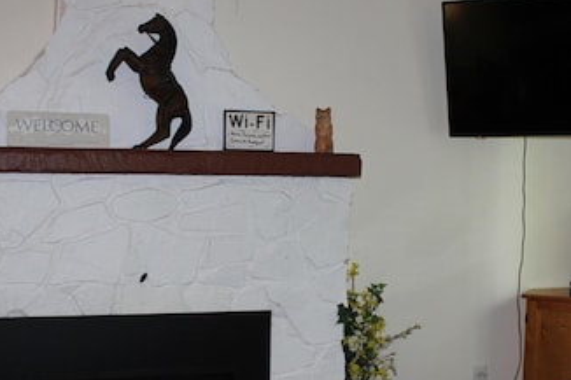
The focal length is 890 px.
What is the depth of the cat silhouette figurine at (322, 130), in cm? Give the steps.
Endpoints: (324, 107), (324, 153)
Physical span ≈ 20.4 cm
Span in pixels = 153 − 107 = 46 px
Distance = focal length × physical span / span in pixels = 890 × 20.4 / 46 = 394.7 cm
